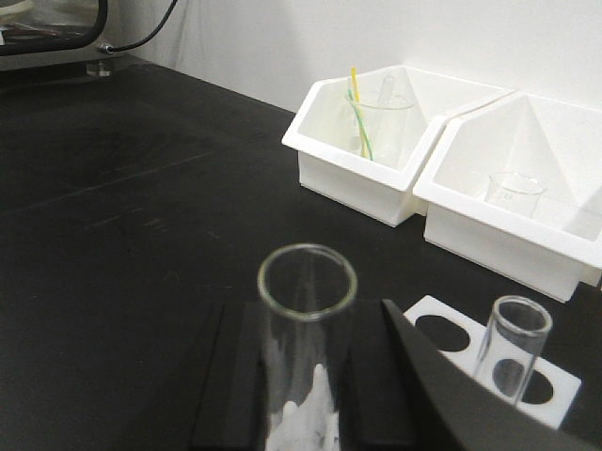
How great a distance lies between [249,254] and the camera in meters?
0.46

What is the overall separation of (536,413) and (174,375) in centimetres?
27.9

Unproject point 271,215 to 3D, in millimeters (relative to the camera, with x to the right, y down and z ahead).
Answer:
(-33, 5, 534)

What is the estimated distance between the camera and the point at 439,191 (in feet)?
1.41

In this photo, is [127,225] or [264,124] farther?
[264,124]

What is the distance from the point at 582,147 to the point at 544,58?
0.365ft

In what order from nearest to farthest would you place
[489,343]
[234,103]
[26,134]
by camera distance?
1. [489,343]
2. [26,134]
3. [234,103]

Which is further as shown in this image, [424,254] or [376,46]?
[376,46]

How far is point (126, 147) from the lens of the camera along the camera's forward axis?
666 mm

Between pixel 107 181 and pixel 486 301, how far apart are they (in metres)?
0.44

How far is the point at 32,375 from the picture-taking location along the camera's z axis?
1.009ft

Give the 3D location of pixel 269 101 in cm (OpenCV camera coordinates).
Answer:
(-5.5, -19.6, 83.8)

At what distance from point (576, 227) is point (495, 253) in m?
0.18

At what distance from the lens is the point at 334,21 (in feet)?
2.31

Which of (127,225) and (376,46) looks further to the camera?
(376,46)

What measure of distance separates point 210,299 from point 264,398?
0.32 meters

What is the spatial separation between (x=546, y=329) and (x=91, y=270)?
13.98 inches

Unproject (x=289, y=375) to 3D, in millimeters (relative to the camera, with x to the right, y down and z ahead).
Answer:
(-2, 32, 92)

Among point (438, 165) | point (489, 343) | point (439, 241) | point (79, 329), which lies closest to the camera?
point (489, 343)

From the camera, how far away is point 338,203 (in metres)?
0.54

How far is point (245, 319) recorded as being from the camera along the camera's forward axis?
10.1 cm

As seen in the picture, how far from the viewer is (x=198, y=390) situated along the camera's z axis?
3.12 inches

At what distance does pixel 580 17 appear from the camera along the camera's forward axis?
1.659ft
